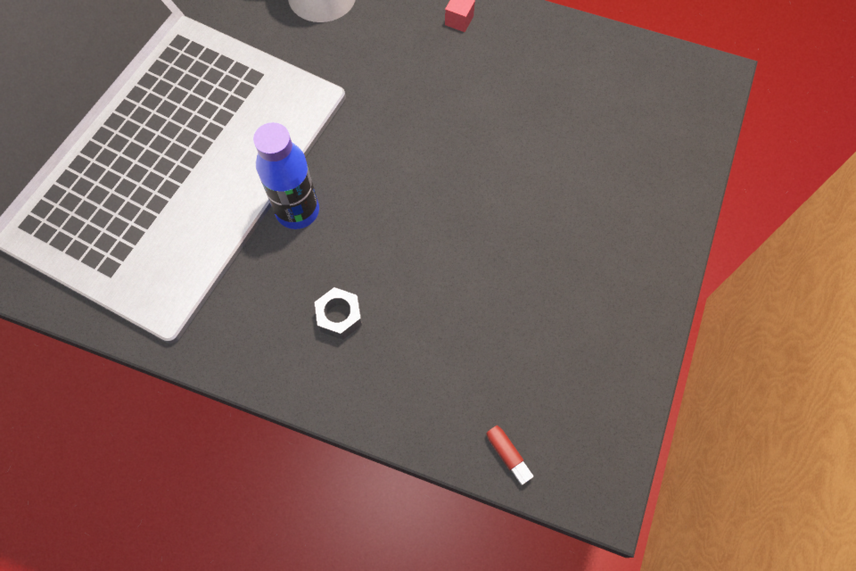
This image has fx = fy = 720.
**Question:** Compare the depth of the bottle seen at x=285, y=177 and the laptop seen at x=138, y=150. Which is farther? Reply in plain English.
**Answer:** Comparing the bottle seen at x=285, y=177 with the laptop seen at x=138, y=150, the object at greater depth is the laptop.

**Question:** What is the direct line distance between the plug seen at x=508, y=454 and the bottle seen at x=285, y=177? Reply in plain English.
**Answer:** Straight-line distance, the plug seen at x=508, y=454 to the bottle seen at x=285, y=177: 0.305 m.

**Question:** how far away is the block seen at x=459, y=13 from the camera in this shot
Reply in plain English.
**Answer:** The block seen at x=459, y=13 is at a depth of 0.778 m.

